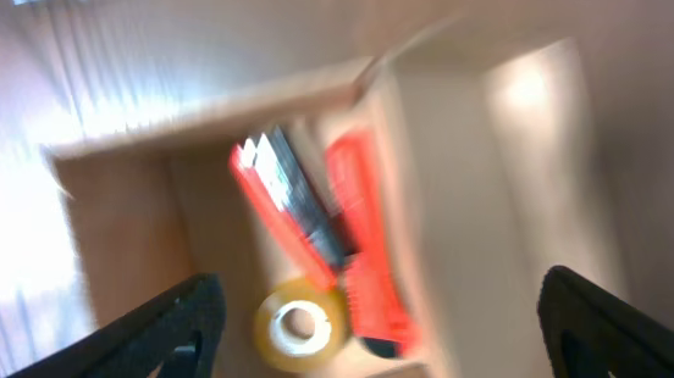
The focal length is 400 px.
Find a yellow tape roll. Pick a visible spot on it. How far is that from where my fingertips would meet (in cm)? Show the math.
Where the fingertips would meet: at (378, 302), depth ≈ 9.5 cm
Yellow tape roll: at (292, 353), depth ≈ 26.4 cm
Ahead = object depth - fingertip depth = 26.4 - 9.5 = 16.9 cm
Right of the fingertips ≈ -5.8 cm
Down from the fingertips ≈ 9.7 cm
Total distance = √(ahead² + right² + down²) = √(16.9² + (-5.8)² + 9.7²) = 20.3 cm
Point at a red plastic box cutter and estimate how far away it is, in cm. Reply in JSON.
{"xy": [381, 323], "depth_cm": 26.6}
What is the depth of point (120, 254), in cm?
20.5
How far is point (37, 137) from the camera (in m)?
0.257
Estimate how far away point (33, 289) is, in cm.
25.6
